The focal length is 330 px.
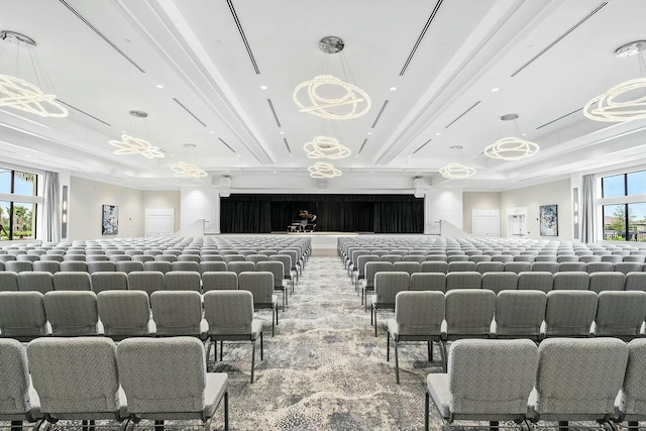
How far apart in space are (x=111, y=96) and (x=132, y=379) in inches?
396

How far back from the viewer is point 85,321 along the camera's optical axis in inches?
138

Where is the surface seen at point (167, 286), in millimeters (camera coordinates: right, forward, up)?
(-2274, 4836, -1030)

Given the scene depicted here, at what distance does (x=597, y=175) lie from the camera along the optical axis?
51.9 ft

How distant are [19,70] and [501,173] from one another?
68.1 ft

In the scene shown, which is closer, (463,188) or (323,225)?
(463,188)

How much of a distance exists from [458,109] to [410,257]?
221 inches

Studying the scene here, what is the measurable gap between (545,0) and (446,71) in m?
3.07

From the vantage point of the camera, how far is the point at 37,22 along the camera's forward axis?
5.98 metres

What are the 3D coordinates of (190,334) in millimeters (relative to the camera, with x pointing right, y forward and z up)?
(-1431, 3574, -1284)

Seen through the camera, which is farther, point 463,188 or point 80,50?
point 463,188

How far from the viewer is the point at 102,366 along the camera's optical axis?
202 centimetres

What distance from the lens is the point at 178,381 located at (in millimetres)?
2062

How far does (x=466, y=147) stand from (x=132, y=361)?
54.9 feet

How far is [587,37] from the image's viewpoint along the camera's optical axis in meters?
6.27

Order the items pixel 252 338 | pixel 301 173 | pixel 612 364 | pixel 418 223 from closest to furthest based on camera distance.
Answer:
pixel 612 364, pixel 252 338, pixel 301 173, pixel 418 223

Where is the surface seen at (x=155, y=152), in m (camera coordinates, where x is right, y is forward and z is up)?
(-5.89, 11.69, 2.21)

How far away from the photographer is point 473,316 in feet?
11.5

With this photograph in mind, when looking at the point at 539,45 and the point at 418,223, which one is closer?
the point at 539,45

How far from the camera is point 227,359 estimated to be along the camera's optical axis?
3.97 m

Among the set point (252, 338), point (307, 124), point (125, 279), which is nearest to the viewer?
point (252, 338)

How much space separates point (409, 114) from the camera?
10.9 meters

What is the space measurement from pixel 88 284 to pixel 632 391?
232 inches
